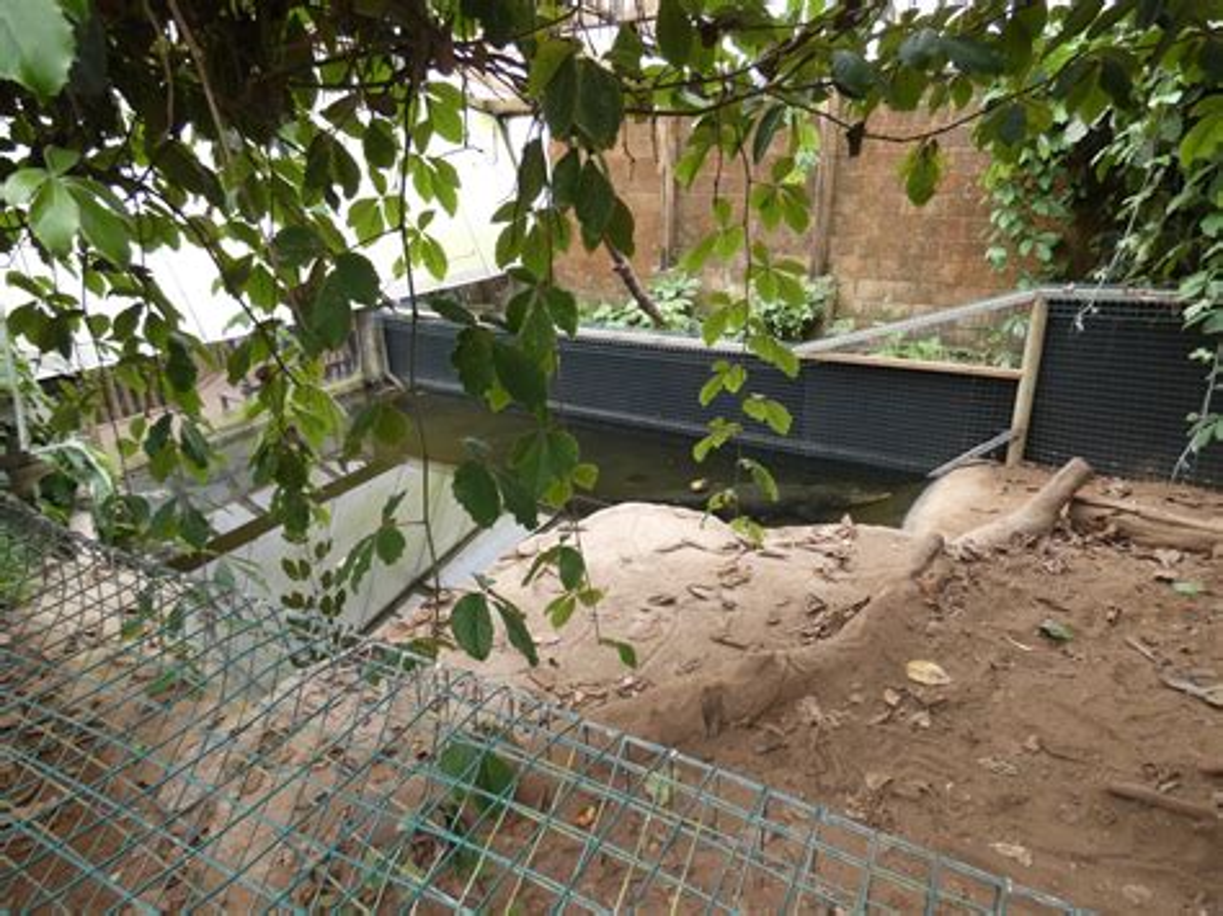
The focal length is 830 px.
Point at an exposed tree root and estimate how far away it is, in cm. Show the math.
Pixel: (839, 651)
Edges: (648, 739), (1087, 476)
Size in the image = √((1087 - 648)² + (739 - 476)²) = 512 px
Physical size ≈ 163.8 cm
Depth = focal length · physical size / size in the image = 830 · 163.8 / 512 = 265.5 cm
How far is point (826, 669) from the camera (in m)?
2.730
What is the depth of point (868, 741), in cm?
251.9
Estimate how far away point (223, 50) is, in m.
1.748
